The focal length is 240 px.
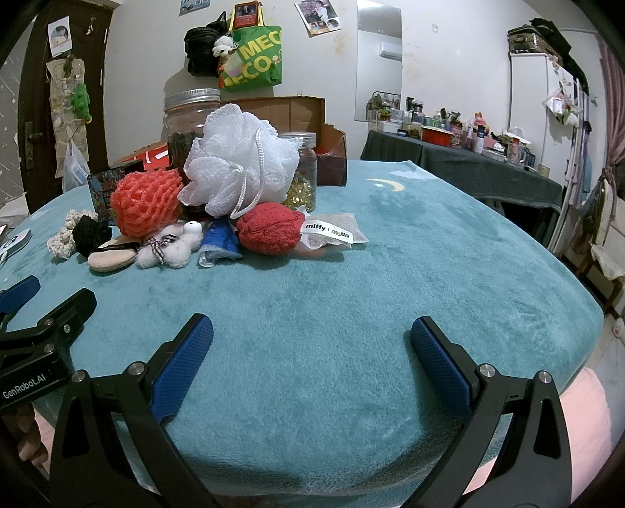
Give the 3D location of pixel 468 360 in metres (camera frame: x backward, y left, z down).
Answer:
(-0.066, -0.057, 0.040)

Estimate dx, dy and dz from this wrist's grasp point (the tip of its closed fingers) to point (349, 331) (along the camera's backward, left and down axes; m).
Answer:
(0.019, -0.017, 0.003)

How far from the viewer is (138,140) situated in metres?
1.19

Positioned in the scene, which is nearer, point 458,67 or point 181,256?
point 181,256

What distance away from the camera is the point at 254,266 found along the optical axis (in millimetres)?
155

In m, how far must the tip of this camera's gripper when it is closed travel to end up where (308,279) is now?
0.02

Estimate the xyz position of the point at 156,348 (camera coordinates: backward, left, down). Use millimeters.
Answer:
(-92, 75, 48)

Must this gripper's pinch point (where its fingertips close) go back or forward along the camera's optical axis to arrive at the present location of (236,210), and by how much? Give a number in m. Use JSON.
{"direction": "forward", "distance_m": 0.037}

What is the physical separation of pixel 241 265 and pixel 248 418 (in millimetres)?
101

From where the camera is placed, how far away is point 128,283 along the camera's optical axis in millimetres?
131

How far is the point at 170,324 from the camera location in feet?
0.35

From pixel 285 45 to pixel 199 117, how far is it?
134.3 cm

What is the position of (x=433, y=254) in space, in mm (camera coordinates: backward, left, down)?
(-170, -95, 4)

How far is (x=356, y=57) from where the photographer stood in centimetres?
106.7

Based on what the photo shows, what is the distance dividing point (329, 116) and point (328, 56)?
39.1cm

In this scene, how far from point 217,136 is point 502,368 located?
8.93 inches

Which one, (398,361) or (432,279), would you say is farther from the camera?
(432,279)

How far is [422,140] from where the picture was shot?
3.394ft

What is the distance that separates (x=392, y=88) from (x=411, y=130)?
353 mm

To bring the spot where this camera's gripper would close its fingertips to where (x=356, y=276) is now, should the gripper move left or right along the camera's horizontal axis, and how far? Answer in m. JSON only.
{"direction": "right", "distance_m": 0.027}

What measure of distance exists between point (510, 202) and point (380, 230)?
1153 mm

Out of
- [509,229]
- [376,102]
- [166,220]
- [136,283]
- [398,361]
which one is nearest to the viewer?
[398,361]

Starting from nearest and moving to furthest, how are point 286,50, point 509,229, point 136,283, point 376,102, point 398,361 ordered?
1. point 398,361
2. point 136,283
3. point 509,229
4. point 286,50
5. point 376,102

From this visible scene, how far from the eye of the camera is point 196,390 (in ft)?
0.26

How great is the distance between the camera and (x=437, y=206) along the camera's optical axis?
26.8 cm

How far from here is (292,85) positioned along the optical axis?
1.15 meters

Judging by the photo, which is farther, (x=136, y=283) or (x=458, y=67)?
(x=458, y=67)
